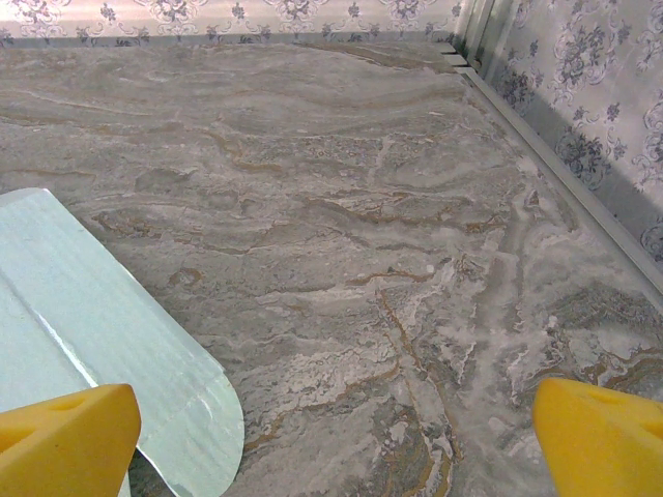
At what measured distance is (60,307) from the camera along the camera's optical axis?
171 millimetres

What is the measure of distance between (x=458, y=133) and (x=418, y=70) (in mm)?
98

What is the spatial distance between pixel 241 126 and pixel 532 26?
12.10 inches

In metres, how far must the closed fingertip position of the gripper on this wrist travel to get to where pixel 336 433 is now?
0.072

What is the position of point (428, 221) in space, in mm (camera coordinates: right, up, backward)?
(56, 16, -236)

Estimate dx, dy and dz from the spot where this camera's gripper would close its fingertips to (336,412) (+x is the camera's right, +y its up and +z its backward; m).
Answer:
(0.000, -0.030, -0.068)

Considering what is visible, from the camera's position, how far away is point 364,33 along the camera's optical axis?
1.402 feet

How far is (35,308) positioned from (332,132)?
0.670ft

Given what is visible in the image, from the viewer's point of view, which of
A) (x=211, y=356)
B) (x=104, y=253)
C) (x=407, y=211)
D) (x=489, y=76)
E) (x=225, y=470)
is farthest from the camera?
(x=489, y=76)

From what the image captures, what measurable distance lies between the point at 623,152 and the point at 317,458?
324mm

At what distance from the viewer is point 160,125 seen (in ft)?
0.917

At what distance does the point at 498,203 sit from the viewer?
0.825ft

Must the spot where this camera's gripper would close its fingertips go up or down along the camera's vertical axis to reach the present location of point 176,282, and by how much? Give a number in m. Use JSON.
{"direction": "up", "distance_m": 0.019}

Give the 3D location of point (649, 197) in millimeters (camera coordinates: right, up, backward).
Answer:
(234, 38, -296)

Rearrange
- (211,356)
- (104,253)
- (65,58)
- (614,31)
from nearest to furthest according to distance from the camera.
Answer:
1. (211,356)
2. (104,253)
3. (614,31)
4. (65,58)

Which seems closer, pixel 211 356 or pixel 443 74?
pixel 211 356

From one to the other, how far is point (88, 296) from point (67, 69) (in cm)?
24.4

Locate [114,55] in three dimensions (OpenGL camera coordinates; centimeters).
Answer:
(-18.6, 16.5, -34.2)

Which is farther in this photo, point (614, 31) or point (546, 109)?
point (546, 109)

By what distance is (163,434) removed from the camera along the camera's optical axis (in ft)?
0.492

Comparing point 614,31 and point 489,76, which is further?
point 489,76

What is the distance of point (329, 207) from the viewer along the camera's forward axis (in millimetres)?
238

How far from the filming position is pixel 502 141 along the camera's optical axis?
298mm

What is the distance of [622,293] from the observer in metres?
0.211

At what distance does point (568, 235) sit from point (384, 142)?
0.431 feet

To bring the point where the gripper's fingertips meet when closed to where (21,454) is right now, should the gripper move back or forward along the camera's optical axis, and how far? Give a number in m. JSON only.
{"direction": "back", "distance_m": 0.030}

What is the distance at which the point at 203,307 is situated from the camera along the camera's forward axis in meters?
0.188
